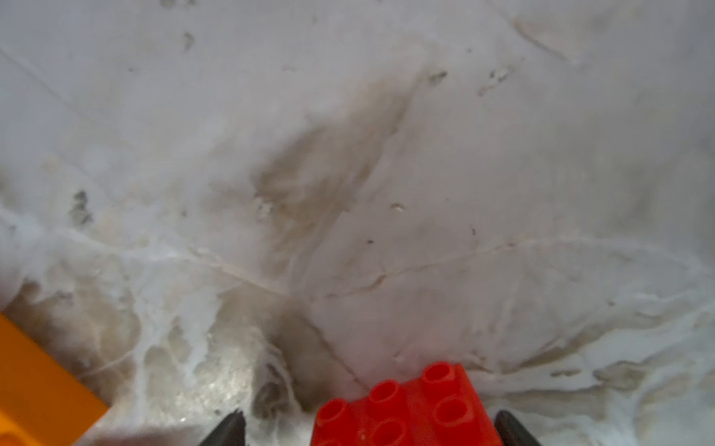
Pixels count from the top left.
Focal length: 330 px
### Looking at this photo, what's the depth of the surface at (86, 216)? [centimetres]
~9.6 centimetres

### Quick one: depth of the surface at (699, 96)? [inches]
~3.5 inches

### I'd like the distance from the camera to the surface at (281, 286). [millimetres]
~97 millimetres

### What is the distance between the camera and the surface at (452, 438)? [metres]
~0.069 metres

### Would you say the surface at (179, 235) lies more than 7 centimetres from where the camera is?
yep

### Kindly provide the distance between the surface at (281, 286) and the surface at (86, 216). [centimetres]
~5.7 centimetres

